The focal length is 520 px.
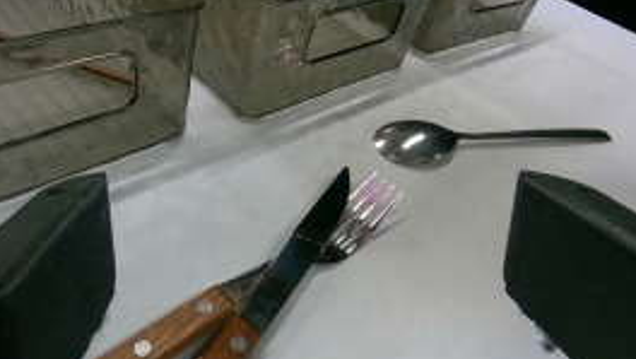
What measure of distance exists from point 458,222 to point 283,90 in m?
0.12

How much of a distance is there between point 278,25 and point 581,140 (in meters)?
0.23

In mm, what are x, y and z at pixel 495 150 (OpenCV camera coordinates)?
(110, -18, 338)

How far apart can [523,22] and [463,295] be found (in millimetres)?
326

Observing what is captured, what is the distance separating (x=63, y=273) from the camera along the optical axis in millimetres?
74

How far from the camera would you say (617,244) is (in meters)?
0.08

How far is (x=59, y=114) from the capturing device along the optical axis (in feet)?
0.84

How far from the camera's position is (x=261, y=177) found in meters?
0.27

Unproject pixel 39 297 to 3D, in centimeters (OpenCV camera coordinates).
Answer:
(-3.7, 1.6, 6.6)

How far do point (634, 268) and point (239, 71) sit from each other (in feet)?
0.76

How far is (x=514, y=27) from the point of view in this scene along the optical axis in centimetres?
47.2

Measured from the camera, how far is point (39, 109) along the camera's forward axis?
0.26m

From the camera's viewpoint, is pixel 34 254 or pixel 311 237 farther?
pixel 311 237

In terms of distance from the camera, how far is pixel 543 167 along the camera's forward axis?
0.34 metres

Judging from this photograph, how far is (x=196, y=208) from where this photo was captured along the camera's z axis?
24.0cm

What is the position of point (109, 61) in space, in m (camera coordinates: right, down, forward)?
(-0.123, -0.069, 0.294)

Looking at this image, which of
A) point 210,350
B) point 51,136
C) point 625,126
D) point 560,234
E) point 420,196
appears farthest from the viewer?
point 625,126

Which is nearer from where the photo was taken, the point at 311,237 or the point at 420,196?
the point at 311,237

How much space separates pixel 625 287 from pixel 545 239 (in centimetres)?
1.7

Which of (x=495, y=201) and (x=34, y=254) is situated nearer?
(x=34, y=254)

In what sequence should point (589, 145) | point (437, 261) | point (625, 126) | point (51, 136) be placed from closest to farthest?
point (51, 136) → point (437, 261) → point (589, 145) → point (625, 126)

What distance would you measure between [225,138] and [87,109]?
0.07 meters

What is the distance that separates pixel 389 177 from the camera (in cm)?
29.3
